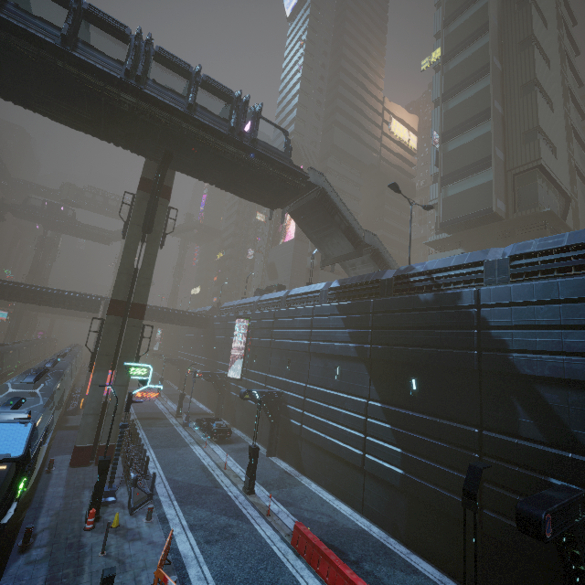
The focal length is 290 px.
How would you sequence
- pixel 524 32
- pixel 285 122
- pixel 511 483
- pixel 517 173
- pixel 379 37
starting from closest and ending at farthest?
1. pixel 511 483
2. pixel 517 173
3. pixel 524 32
4. pixel 285 122
5. pixel 379 37

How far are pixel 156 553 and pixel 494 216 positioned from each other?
36.7 m

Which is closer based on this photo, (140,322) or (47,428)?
(47,428)

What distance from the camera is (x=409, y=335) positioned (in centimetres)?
1547

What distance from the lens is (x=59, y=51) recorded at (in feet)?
46.3

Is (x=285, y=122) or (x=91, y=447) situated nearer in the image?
(x=91, y=447)

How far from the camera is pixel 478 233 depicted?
32969mm

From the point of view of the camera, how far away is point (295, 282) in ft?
161

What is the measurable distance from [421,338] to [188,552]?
13679 mm

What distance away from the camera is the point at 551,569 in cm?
960

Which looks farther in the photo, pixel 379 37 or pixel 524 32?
pixel 379 37

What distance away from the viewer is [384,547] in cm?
1326

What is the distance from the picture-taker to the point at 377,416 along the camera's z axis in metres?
16.1

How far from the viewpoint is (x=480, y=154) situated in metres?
32.1

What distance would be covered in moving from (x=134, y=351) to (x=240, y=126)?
16.4 meters

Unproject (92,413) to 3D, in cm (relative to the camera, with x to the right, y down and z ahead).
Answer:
(-1232, 747, 1805)

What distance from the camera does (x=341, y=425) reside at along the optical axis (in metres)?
18.4

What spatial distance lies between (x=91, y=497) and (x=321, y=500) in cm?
1165

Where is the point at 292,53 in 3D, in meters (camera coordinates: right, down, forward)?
(-0.10, -49.98, 61.16)

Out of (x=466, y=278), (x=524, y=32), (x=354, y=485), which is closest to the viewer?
(x=466, y=278)

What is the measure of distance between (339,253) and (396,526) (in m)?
19.6

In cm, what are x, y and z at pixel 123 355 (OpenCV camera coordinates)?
(-1111, 412, 1927)

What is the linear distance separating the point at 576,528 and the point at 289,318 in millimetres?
20007
